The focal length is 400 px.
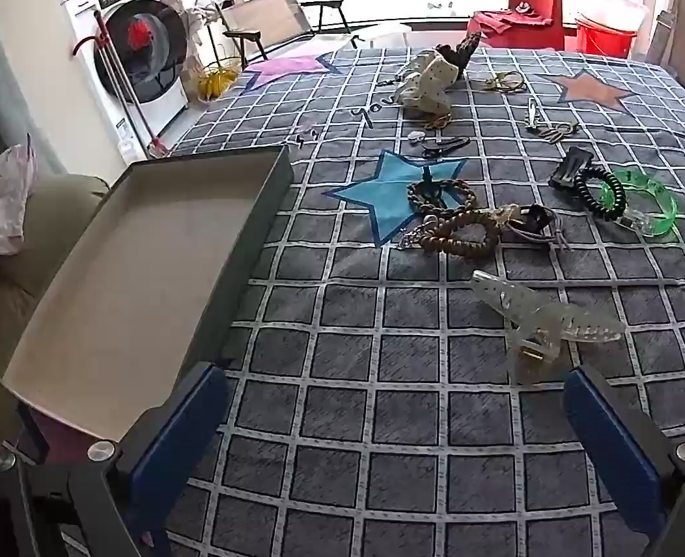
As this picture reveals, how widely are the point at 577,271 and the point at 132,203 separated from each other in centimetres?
44.7

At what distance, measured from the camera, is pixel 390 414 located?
22.5 cm

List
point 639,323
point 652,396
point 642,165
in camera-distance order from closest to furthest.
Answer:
point 652,396, point 639,323, point 642,165

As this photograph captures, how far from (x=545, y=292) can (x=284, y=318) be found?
185 millimetres

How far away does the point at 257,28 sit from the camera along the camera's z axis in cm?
148.2

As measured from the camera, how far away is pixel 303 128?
456 millimetres

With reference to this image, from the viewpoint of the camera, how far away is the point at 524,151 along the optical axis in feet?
1.18

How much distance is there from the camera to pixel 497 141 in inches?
14.79

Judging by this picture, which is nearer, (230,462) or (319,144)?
(230,462)

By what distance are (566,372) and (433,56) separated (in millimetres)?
393

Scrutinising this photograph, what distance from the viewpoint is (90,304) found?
12.76 inches

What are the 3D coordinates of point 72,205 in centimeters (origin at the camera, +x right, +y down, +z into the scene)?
(-46.2, -11.1, 56.2)

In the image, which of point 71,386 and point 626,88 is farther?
point 626,88

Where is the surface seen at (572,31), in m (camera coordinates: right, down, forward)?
(1.118, -1.231, 1.484)

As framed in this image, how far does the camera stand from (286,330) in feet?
0.90

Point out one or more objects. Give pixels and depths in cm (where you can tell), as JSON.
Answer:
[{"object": "knotted cord", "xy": [558, 131]}, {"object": "grey hair tie", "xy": [538, 222]}, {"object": "cream dotted scrunchie", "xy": [428, 85], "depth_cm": 40.5}, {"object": "green bangle", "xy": [646, 202]}, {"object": "blue star", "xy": [383, 196], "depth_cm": 34.8}, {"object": "small silver clip", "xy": [531, 114], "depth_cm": 39.2}]

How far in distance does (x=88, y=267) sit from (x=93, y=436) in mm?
205

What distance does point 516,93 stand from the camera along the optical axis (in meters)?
0.44
